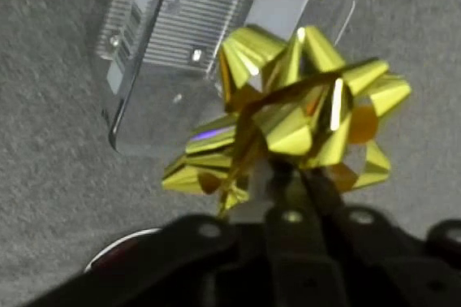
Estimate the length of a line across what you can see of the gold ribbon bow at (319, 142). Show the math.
Real span ≈ 5.6 cm
Opposite edges: (224, 100), (388, 173)
Span in the image = √((388 - 224)² + (173 - 100)²) = 180 px
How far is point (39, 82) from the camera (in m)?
0.326
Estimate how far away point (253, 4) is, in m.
0.326
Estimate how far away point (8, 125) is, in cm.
33.4
